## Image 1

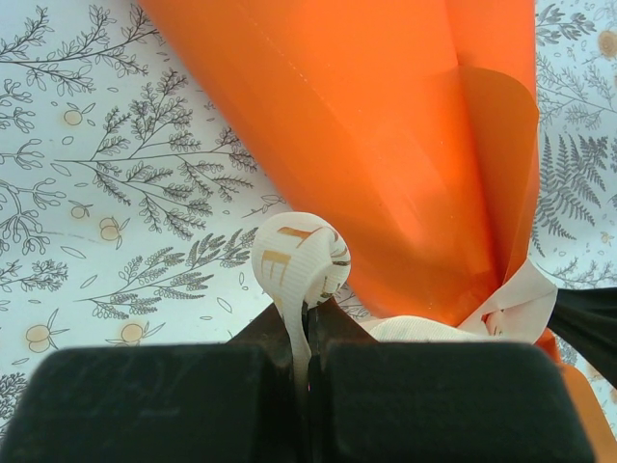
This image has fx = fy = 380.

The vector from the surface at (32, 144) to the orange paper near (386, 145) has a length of 19.4 cm.
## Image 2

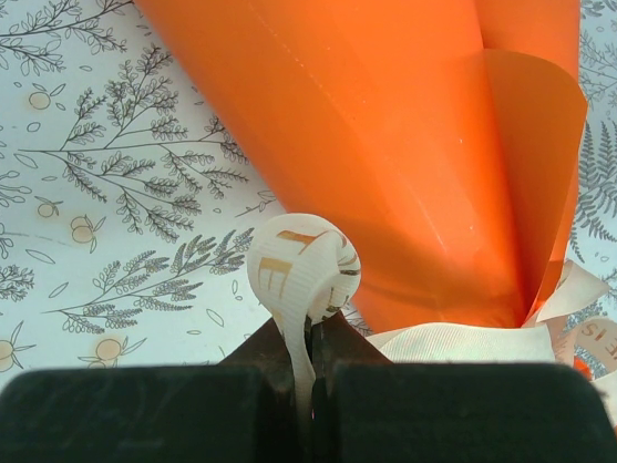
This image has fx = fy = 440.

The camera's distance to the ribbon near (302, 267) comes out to 10.3 cm.
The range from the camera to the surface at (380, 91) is 17.2 cm.
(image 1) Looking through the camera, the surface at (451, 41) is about 18.5 cm away.
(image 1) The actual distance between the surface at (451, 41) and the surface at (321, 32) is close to 7.0 cm.
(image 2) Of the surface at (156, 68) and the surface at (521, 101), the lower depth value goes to the surface at (521, 101).
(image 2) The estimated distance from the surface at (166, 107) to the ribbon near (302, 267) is 17.0 cm.
